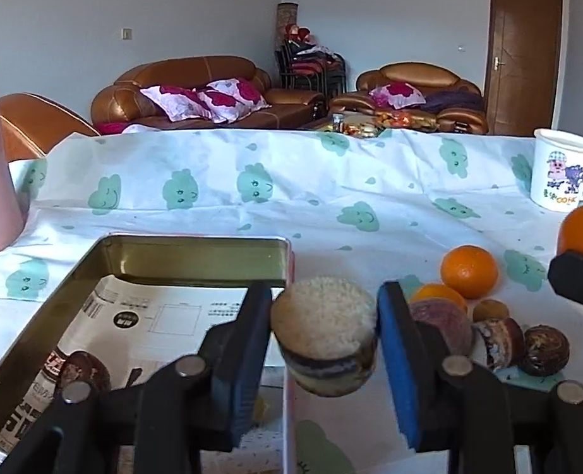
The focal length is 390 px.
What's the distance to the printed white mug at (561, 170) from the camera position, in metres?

0.402 metres

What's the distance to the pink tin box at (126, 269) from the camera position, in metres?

0.294 metres

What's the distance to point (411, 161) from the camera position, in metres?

0.496 metres

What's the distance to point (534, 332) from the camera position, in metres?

0.209 metres

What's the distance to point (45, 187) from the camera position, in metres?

0.423 metres

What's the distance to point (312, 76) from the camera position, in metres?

3.990 metres

